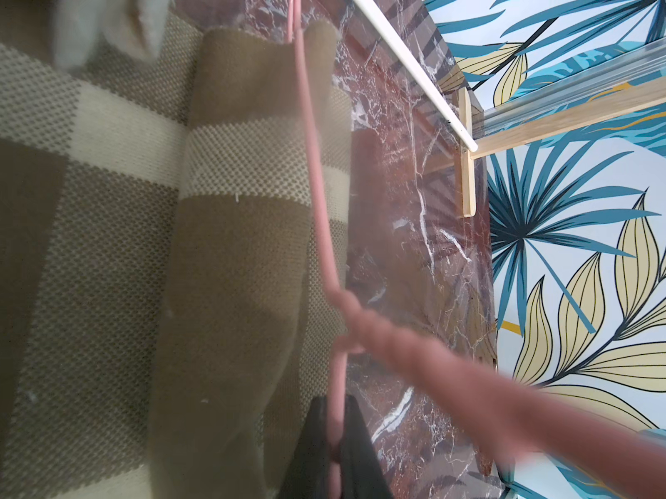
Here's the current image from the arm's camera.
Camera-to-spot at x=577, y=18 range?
approx. 0.457m
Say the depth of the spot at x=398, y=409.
approx. 0.276m
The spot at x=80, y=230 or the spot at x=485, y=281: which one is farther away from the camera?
the spot at x=485, y=281
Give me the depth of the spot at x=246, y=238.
approx. 0.105m
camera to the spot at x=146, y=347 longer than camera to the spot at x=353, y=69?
no
